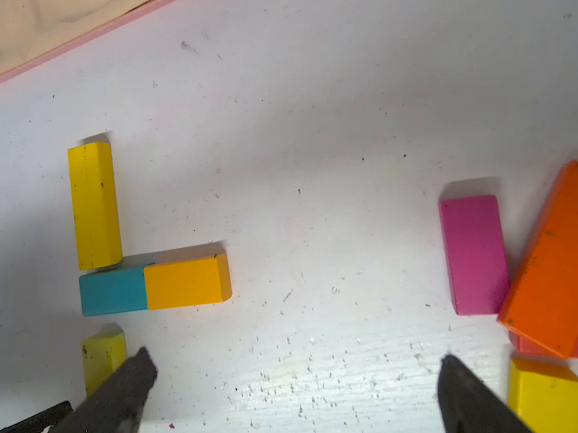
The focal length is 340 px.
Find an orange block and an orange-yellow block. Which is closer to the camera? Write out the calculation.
Orange block: at (566, 259), depth ≈ 16.9 cm
Orange-yellow block: at (191, 282), depth ≈ 23.5 cm
Comparison: 16.9 < 23.5
Closer: orange block
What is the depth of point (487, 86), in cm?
20.4
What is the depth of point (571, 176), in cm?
17.7
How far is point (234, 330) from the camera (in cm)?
24.0
